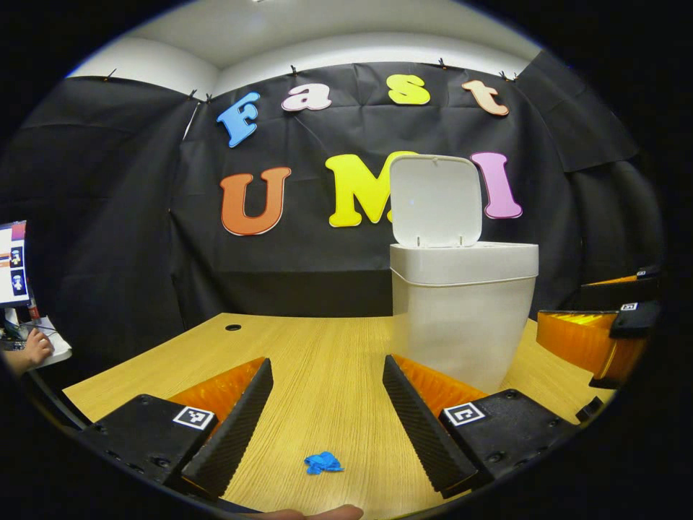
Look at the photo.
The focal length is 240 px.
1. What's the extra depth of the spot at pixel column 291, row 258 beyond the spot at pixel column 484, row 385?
Something like 508 mm.
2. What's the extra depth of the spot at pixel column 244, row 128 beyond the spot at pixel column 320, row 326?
Something like 120 mm.
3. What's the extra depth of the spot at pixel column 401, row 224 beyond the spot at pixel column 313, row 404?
Something like 107 mm.
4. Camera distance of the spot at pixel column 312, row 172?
Maybe 759 mm.
